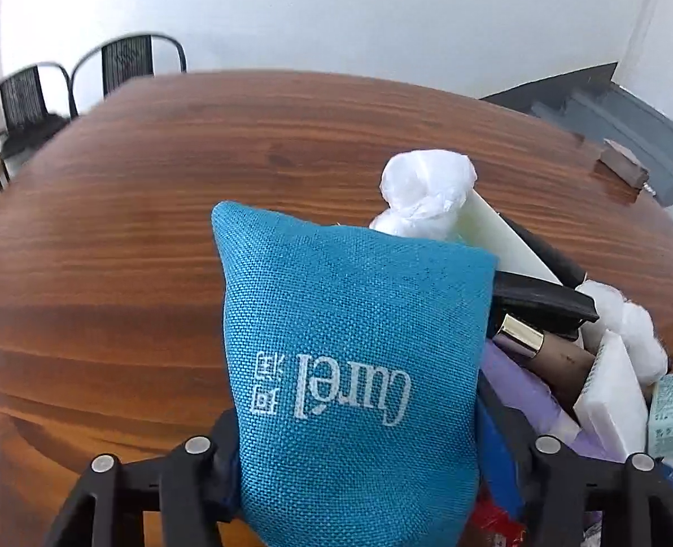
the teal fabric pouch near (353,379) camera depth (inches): 3
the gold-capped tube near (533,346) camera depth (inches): 5
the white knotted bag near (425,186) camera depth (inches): 6
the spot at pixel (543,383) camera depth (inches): 5
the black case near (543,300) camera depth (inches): 5
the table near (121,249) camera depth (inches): 7
